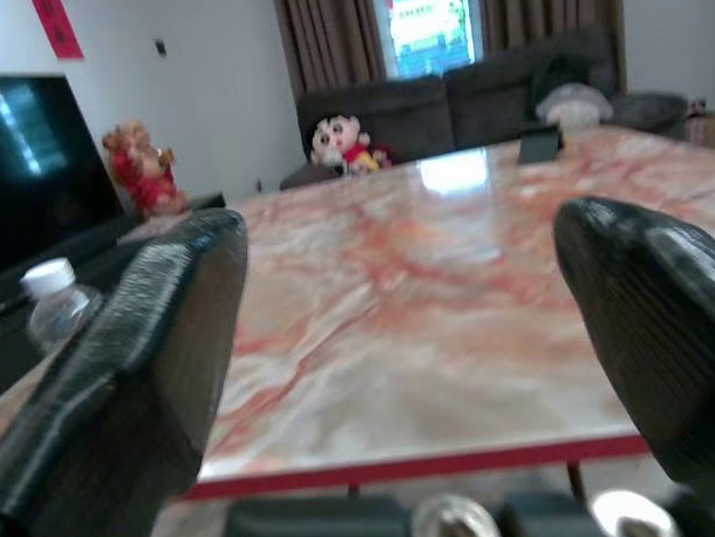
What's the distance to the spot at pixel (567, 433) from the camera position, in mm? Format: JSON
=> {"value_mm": 261}
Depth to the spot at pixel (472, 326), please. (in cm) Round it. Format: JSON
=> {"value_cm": 38}
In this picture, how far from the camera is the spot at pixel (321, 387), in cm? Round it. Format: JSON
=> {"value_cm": 35}
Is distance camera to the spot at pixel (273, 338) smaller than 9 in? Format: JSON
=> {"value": false}
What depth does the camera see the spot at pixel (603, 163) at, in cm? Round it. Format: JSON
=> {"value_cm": 72}
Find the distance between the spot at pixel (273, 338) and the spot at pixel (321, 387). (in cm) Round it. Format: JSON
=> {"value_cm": 10}
